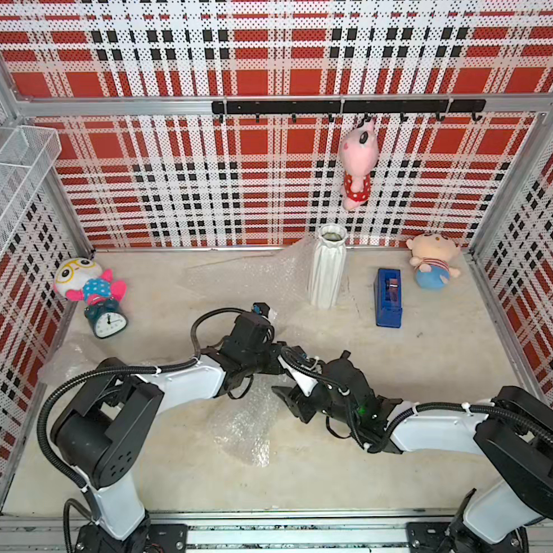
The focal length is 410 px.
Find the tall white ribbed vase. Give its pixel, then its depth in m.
(327, 268), 0.978 m
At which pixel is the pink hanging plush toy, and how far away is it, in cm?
(358, 166), 93.9 cm
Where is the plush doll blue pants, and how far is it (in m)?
(433, 256), 1.143 m
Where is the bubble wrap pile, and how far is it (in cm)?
(279, 281), 110.1 cm
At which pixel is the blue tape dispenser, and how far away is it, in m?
(389, 311), 1.022 m
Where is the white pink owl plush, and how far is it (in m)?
(79, 279), 1.079 m
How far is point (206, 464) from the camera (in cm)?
84.9
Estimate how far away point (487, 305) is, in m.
1.13
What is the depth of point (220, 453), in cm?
86.3
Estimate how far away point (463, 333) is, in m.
1.06
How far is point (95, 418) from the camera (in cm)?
50.2
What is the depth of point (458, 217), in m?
1.20
